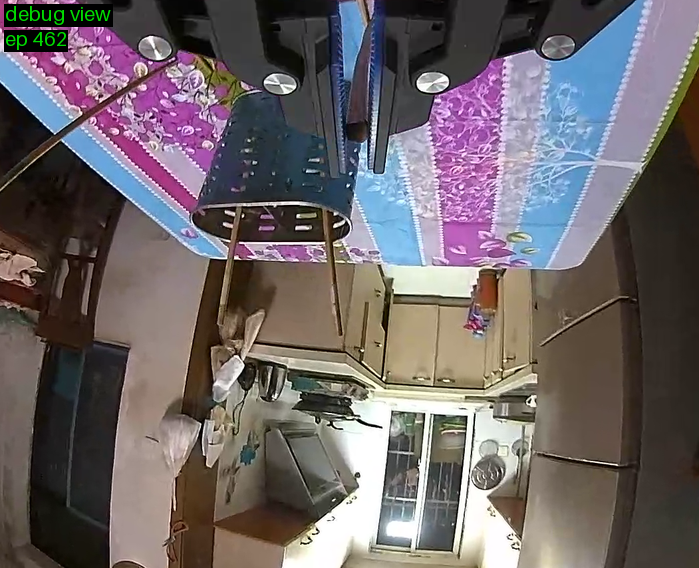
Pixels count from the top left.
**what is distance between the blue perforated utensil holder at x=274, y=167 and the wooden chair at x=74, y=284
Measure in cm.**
201.4

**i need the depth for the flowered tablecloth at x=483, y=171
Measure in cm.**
46.2

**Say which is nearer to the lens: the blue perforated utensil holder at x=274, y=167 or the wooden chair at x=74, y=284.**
blue perforated utensil holder

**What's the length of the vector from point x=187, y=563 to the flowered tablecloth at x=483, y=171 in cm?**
182.8

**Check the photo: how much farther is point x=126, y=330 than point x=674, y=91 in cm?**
144.6

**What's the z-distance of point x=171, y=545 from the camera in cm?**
133.6

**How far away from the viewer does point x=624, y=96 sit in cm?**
29.9

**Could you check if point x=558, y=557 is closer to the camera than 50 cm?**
No

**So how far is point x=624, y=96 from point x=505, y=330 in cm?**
207.5

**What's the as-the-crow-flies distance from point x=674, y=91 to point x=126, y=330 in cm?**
202.9

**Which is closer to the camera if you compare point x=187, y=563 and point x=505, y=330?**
point x=187, y=563

